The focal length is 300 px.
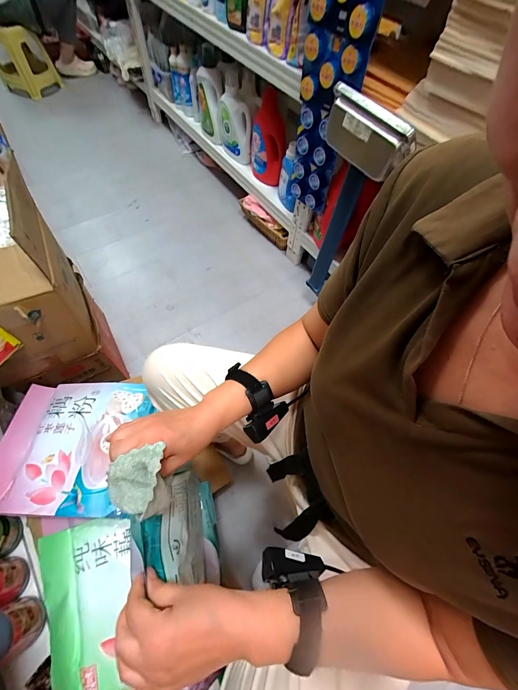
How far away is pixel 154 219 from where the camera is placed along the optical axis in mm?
1340

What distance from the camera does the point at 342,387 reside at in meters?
0.286

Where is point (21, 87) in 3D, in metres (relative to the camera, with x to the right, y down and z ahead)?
(-1.215, -1.322, 1.514)

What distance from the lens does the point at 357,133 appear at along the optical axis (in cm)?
63.3

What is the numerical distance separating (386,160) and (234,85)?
0.751 meters

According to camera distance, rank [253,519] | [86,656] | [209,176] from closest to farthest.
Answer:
1. [86,656]
2. [253,519]
3. [209,176]

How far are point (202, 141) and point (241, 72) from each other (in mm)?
400

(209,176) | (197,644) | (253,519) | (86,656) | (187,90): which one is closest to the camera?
(197,644)

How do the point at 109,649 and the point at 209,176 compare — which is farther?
the point at 209,176

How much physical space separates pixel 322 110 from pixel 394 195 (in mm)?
725

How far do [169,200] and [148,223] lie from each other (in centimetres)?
16.7

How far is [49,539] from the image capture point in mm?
551

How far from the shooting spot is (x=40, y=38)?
1.401 m

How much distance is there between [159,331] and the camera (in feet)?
3.707

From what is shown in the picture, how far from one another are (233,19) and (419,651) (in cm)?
133.6

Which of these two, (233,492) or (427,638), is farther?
(233,492)

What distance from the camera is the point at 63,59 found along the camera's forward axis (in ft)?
5.141

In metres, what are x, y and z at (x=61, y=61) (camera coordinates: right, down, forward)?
(-1.045, -1.504, 1.565)

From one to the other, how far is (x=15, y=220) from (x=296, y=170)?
777 millimetres

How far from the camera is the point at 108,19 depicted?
4.084 ft

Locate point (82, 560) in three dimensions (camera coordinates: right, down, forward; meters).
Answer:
(-0.325, 0.398, 0.545)

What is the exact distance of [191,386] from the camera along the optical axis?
576mm

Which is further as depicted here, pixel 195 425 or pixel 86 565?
pixel 86 565
